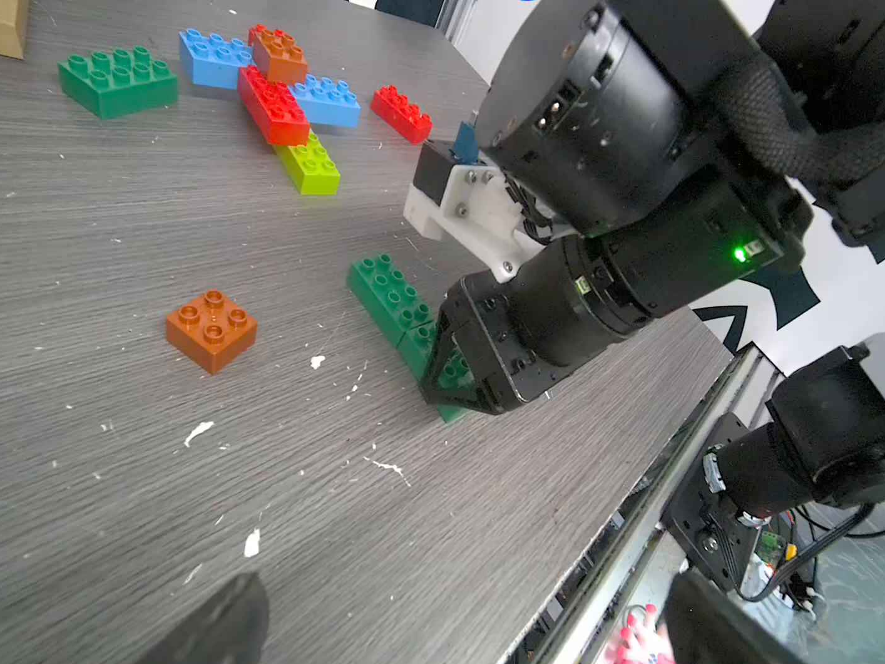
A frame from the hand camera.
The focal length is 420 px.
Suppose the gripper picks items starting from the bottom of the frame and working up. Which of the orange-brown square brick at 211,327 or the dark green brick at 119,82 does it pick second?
The dark green brick.

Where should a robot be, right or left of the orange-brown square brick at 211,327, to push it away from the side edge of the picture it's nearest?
Left.

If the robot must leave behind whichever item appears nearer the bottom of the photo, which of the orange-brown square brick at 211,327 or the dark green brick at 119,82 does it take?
The dark green brick.

